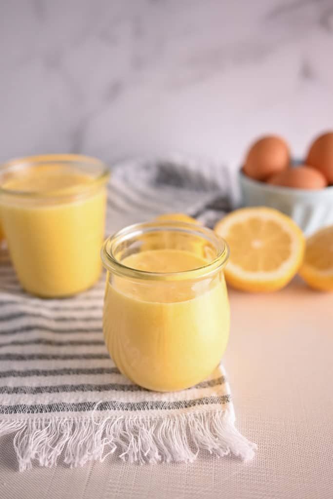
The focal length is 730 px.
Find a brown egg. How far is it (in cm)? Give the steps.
Pixel: (299, 178)
Edge pixels: (269, 178), (325, 179)
Size in pixels = √((325 - 269)² + (179 - 178)²) = 56 px
Real size ≈ 4.5 cm
Depth = focal length · real size / size in pixels = 730 · 4.5 / 56 = 58.7 cm
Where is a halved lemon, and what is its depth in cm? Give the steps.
Pixel: (261, 248)
Edge pixels: (243, 208), (279, 288)
Size in pixels = √((279 - 243)² + (288 - 208)²) = 88 px
Real size ≈ 6.4 cm
Depth = focal length · real size / size in pixels = 730 · 6.4 / 88 = 53.1 cm
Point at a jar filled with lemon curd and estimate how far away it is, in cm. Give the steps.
Pixel: (166, 304)
Edge pixels: (163, 223), (167, 391)
Size in pixels = √((167 - 163)² + (391 - 223)²) = 168 px
Real size ≈ 9.6 cm
Depth = focal length · real size / size in pixels = 730 · 9.6 / 168 = 41.7 cm
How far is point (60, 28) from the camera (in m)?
0.62
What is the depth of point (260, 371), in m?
0.45
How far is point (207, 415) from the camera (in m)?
0.41
